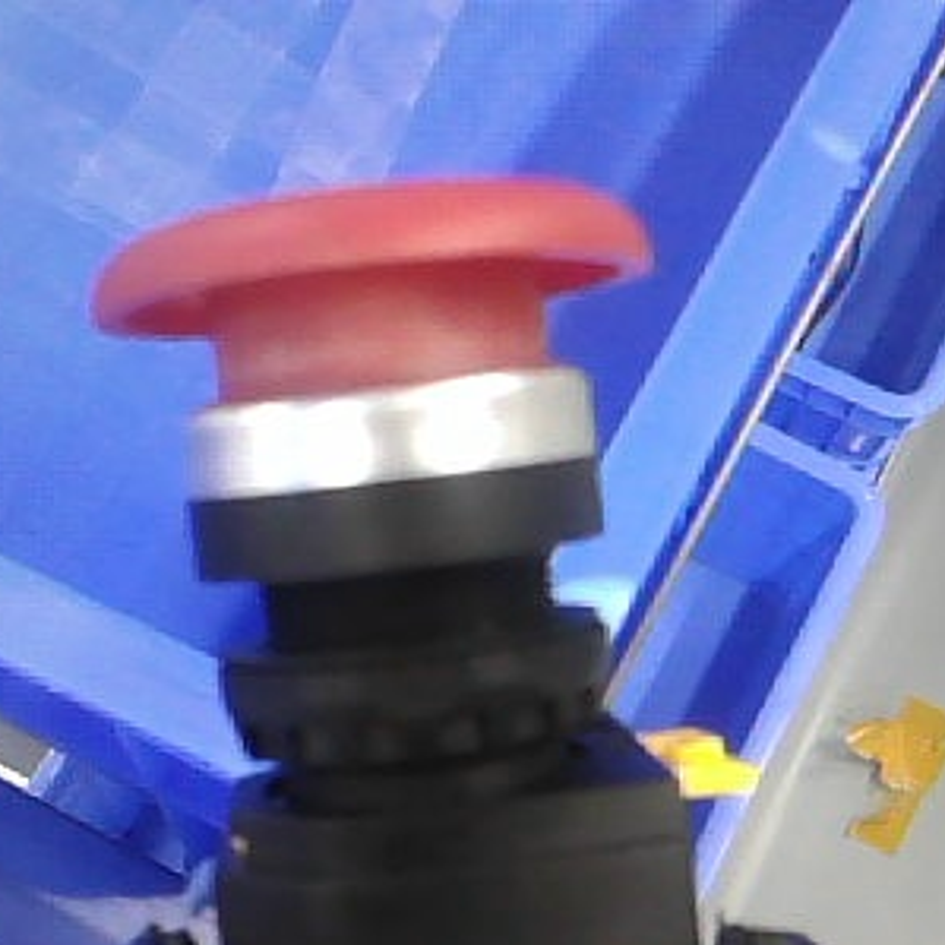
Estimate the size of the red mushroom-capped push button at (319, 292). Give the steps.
Real size ≈ 3.7 cm
Opposite edges: (99, 319), (649, 254)
Size in pixels = √((649 - 99)² + (319 - 254)²) = 554 px
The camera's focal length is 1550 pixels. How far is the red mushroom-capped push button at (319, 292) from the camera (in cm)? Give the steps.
Depth = focal length · real size / size in pixels = 1550 · 3.7 / 554 = 10.4 cm
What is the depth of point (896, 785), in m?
1.27
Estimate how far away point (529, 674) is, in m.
0.10
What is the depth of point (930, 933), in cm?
123.5
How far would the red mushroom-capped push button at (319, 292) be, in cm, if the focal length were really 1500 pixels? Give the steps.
Depth = focal length · real size / size in pixels = 1500 · 3.7 / 554 = 10.0 cm
